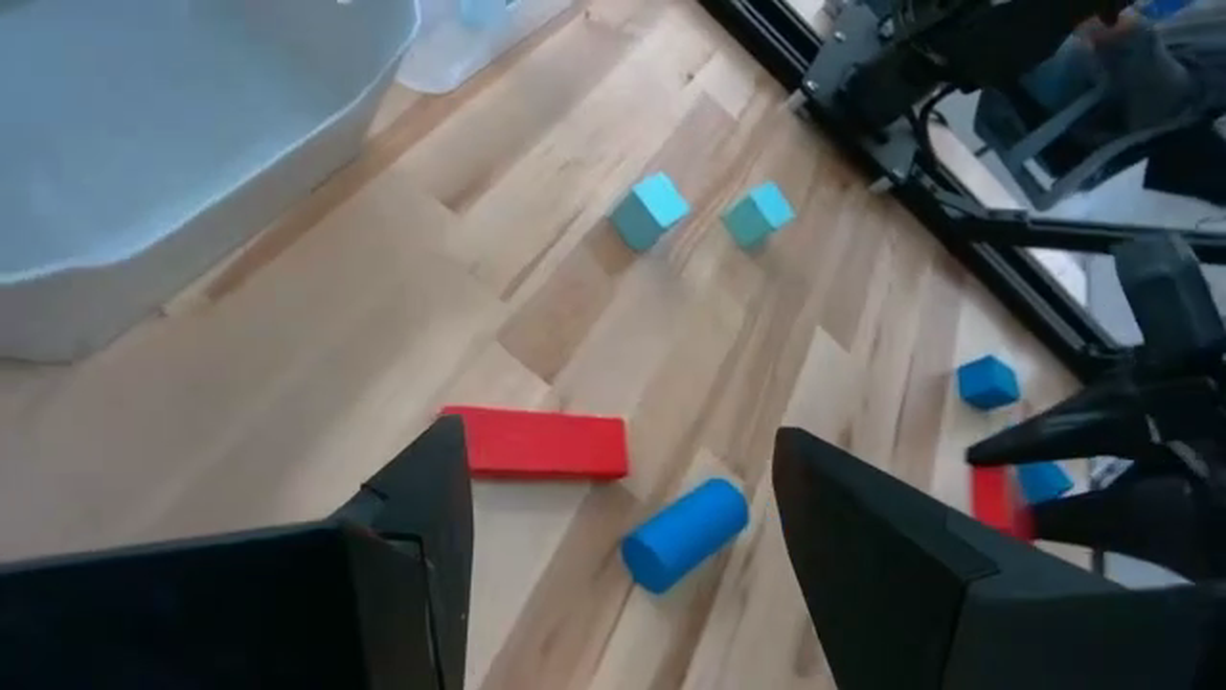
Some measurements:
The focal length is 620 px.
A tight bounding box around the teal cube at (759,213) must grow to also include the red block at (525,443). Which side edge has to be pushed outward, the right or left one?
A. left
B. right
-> A. left
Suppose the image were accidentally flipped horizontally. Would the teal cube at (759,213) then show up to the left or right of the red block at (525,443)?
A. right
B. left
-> B. left
